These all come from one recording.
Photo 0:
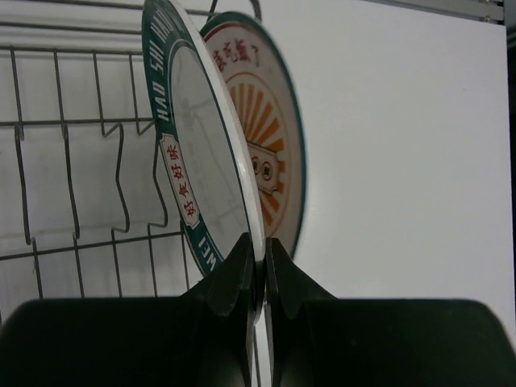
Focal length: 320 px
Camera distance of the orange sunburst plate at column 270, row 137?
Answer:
19.5 centimeters
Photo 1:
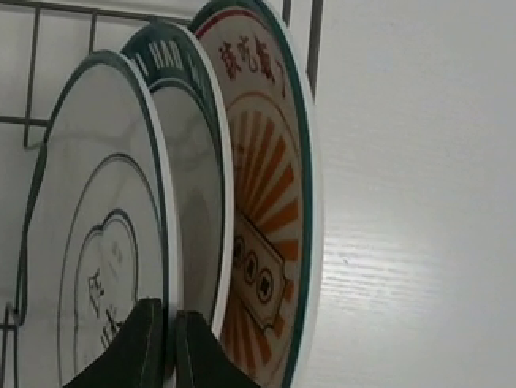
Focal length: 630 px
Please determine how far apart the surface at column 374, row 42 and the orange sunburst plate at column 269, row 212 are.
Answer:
22.3 centimeters
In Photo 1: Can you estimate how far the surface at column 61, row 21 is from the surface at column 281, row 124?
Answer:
20.5 centimeters
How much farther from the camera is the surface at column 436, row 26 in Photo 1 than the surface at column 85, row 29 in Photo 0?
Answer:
9.3 centimeters
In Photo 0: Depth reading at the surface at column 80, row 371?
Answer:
2.9 centimeters
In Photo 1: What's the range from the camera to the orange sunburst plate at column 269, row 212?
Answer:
18.6 centimeters
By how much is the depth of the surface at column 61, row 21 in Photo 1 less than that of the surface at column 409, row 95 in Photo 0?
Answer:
8.5 centimeters
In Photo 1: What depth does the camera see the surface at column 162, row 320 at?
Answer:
13.0 centimeters
